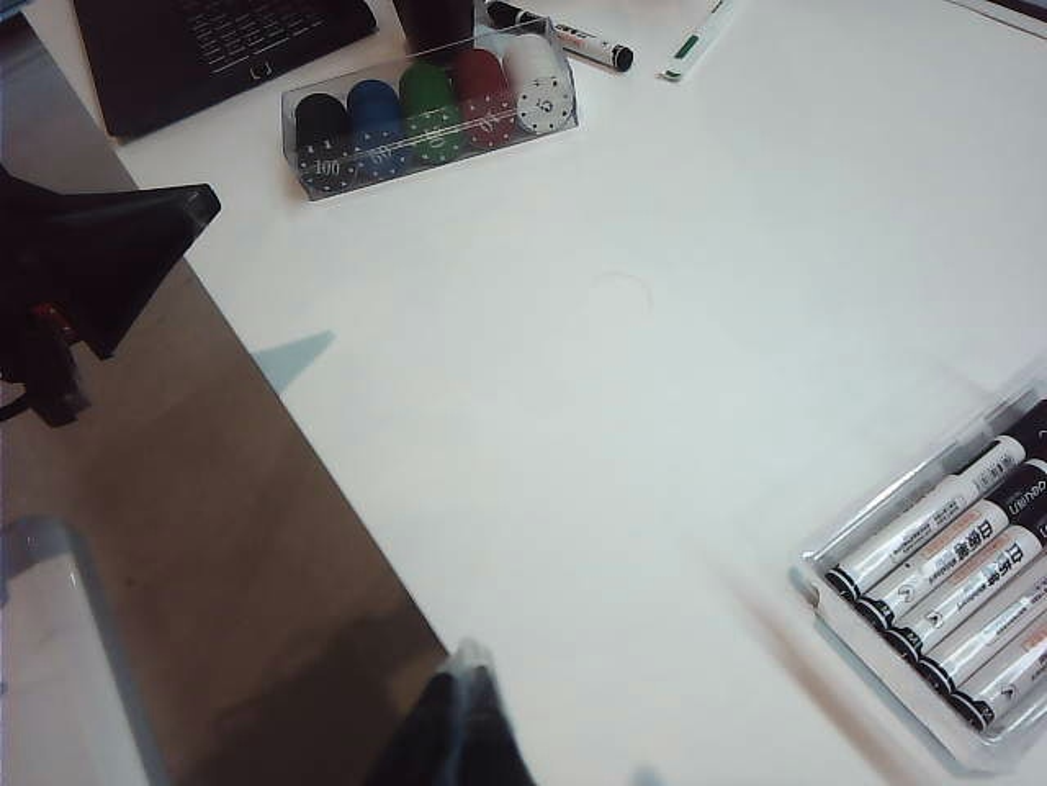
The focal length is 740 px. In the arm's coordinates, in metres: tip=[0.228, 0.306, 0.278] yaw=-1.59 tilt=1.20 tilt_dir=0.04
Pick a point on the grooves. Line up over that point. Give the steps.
Grooves: at (926, 572)
Spot straight below the gripper: below the image
Gap right in the image ≈ 0.138 m
Gap up in the image ≈ 0.105 m
Image right, in the arm's axes = (cos(yaw), sin(yaw)) = (cos(-1.59), sin(-1.59)) = (-0.019, -1.000)
Image up, in the arm's axes = (-sin(yaw), cos(yaw)) = (1.000, -0.019)
Move = gap right × image right + gap up × image up = 0.138 × (-0.019, -1.000) + 0.105 × (1.000, -0.019) = (0.102, -0.140) m
Goal = tip + move = (0.228, 0.306) + (0.102, -0.140) = (0.330, 0.166) m
Length of the move = √(0.102² + (-0.140)²) = 0.173 m
Lined up already (within 0.02 m)? 0.173 ≥ 0.02, so no
